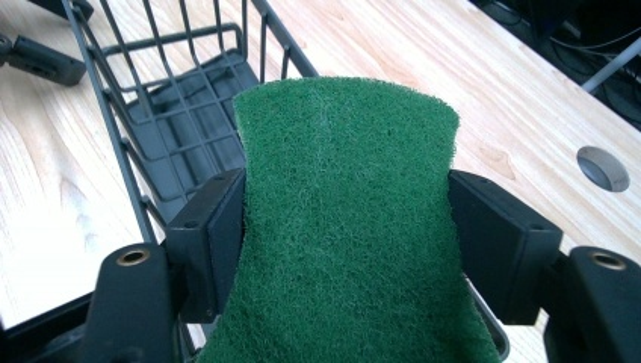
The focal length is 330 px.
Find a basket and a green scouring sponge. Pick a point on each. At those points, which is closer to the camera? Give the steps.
Basket: at (170, 74), depth ≈ 21.8 cm
Green scouring sponge: at (349, 294), depth ≈ 8.3 cm
Compare the depths: 8.3 < 21.8
Answer: green scouring sponge
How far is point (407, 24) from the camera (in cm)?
35.9
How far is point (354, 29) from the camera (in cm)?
34.0
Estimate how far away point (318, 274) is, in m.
0.084
